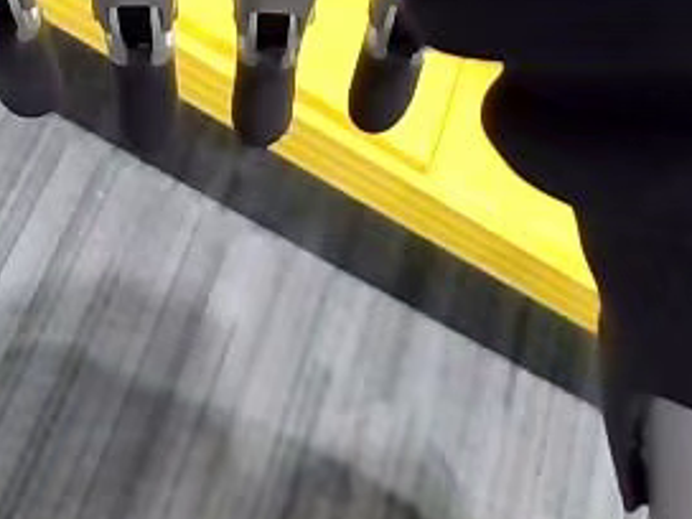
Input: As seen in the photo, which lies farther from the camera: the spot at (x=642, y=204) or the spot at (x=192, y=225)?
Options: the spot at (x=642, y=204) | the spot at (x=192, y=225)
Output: the spot at (x=192, y=225)
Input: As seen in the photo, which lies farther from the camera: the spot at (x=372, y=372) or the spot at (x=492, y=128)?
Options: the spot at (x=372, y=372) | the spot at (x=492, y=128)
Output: the spot at (x=372, y=372)
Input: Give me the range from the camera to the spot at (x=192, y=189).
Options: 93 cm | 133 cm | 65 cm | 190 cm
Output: 65 cm
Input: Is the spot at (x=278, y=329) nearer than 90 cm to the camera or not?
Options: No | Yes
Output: Yes
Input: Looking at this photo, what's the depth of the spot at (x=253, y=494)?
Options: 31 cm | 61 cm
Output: 61 cm
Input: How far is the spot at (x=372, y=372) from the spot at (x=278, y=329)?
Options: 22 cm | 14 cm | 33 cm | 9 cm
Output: 9 cm
